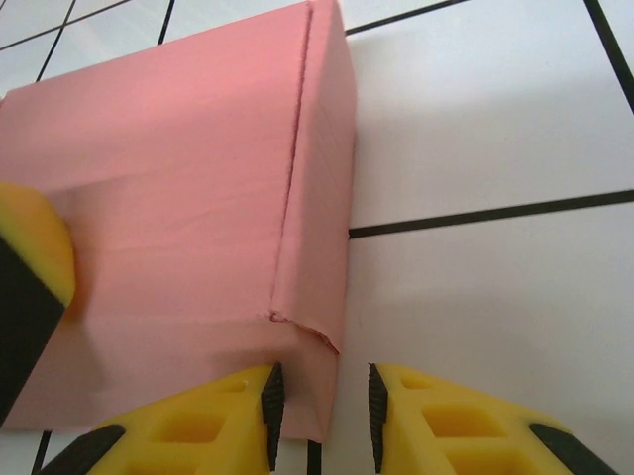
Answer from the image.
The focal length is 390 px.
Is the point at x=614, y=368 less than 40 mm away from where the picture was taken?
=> no
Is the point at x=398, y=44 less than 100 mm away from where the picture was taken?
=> no
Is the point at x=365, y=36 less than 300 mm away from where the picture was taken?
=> yes
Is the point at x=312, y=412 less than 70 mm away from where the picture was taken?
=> no
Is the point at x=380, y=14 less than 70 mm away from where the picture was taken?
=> no
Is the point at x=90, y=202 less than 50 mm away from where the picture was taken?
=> no
